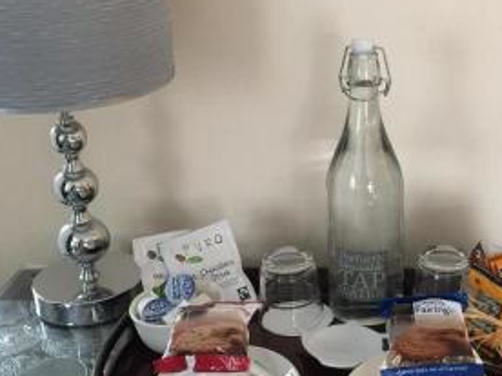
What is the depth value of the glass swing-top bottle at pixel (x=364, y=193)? 1.25 m
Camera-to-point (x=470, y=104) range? 1.32 m
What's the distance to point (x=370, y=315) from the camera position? 1.25 m
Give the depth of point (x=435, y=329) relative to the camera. 1.08 m
